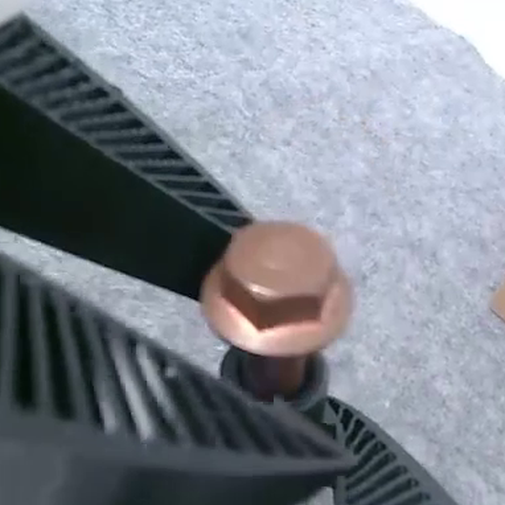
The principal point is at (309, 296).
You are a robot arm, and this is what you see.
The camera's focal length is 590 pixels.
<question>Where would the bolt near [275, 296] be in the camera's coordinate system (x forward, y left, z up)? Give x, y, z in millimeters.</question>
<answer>(75, 4, 0)</answer>
